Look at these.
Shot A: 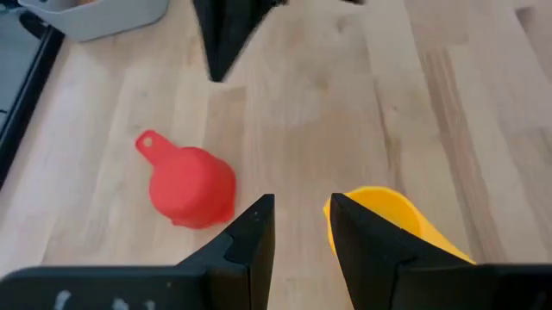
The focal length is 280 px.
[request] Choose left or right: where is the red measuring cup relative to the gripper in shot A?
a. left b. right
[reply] a.
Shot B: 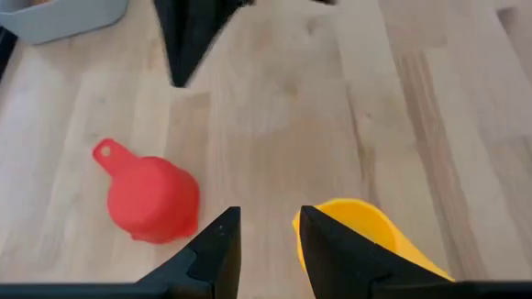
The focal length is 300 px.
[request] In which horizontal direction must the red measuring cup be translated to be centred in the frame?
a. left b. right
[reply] b.
